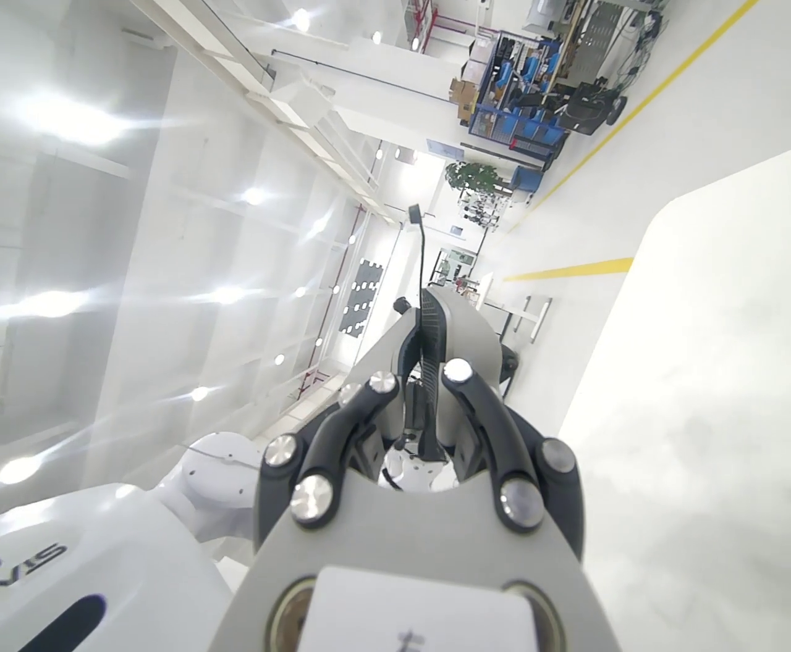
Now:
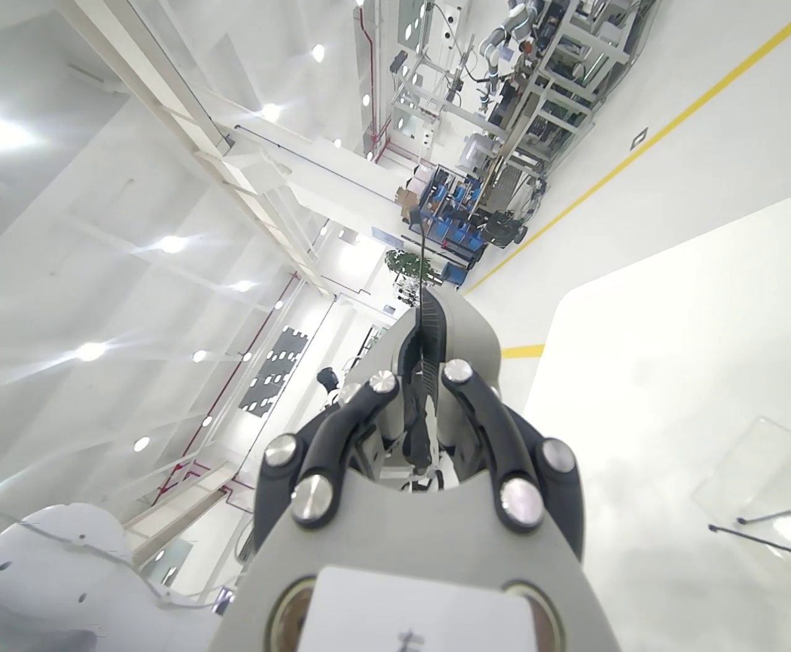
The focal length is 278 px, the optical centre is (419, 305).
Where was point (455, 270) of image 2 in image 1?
[527, 175]
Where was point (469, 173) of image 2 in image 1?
[543, 32]
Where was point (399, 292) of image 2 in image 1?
[465, 211]
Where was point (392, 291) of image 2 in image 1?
[457, 210]
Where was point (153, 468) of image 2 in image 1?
[291, 375]
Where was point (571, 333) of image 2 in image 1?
[664, 259]
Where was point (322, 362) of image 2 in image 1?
[398, 290]
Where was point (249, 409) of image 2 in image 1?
[347, 331]
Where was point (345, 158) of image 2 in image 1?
[387, 57]
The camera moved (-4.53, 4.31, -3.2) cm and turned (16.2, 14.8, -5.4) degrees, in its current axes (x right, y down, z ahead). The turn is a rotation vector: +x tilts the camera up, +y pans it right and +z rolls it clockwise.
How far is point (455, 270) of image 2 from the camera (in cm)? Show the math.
Match in image 1: (527, 175)
Lens distortion: small
With the camera's turn undone = (527, 175) rotated by (-16.2, -14.8, 5.4) degrees = (452, 273)
Shift in x = 452 − 455 = -3 px, too small to triangulate
Depth ≈ 570.7 cm
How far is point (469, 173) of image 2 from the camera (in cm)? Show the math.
Match in image 1: (543, 32)
Lens distortion: small
With the camera's turn undone = (543, 32) rotated by (-16.2, -14.8, 5.4) degrees = (465, 174)
Shift in x = 465 − 469 = -4 px, too small to triangulate
Depth ≈ 411.3 cm
